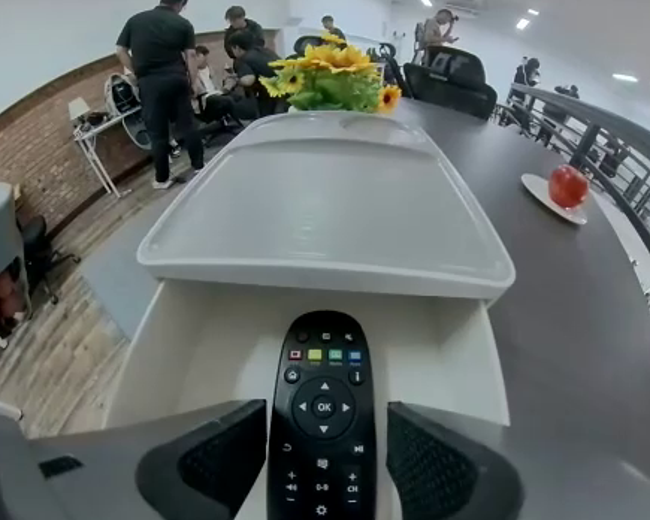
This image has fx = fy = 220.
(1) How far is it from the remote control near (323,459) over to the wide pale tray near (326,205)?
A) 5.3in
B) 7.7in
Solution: A)
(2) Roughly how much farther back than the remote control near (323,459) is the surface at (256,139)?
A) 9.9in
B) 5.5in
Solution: B)
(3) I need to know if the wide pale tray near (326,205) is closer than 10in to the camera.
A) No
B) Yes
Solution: B)
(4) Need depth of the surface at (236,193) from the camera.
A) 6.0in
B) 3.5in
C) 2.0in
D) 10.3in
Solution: A)
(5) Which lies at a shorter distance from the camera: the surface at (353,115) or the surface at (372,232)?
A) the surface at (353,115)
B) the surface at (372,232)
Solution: B)
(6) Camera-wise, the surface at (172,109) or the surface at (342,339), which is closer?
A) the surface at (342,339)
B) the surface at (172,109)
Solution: A)
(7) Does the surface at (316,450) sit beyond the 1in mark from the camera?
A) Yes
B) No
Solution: A)
